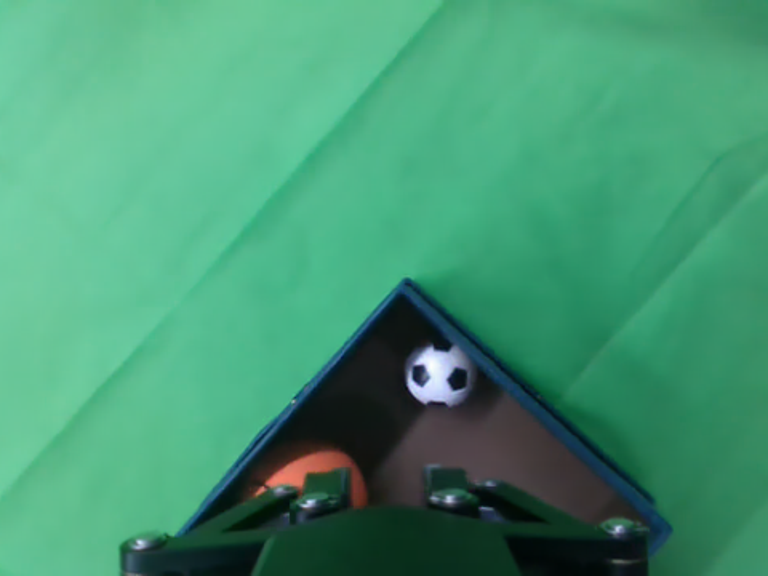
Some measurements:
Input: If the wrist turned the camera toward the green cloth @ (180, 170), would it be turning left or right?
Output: left
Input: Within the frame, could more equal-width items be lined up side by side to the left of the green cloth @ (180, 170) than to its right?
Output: no
